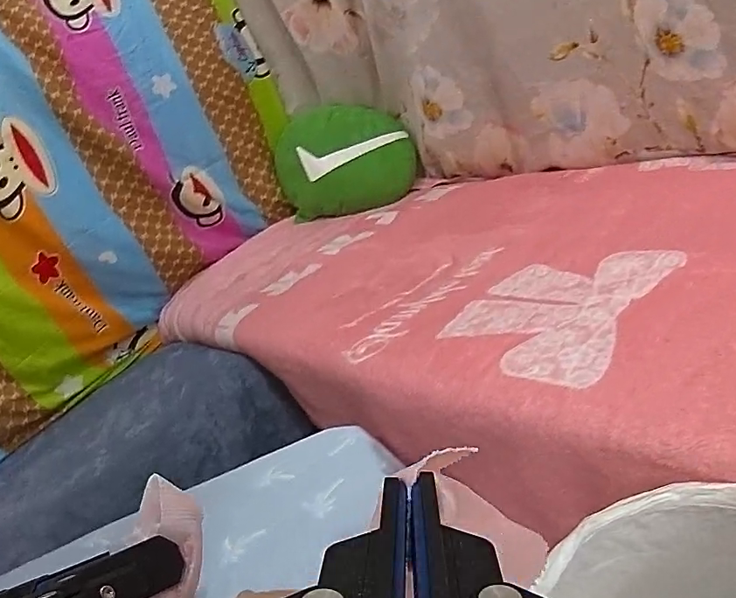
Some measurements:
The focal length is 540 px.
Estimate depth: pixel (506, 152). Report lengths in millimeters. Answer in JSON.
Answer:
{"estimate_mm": 1165}
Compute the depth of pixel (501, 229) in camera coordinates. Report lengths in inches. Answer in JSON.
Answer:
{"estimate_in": 33.2}
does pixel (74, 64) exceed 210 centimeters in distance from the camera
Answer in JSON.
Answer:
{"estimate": false}
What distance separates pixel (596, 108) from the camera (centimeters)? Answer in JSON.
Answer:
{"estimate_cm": 92.1}
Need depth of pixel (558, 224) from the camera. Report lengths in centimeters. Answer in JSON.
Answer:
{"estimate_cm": 77.9}
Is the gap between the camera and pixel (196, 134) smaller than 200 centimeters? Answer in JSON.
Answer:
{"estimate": true}
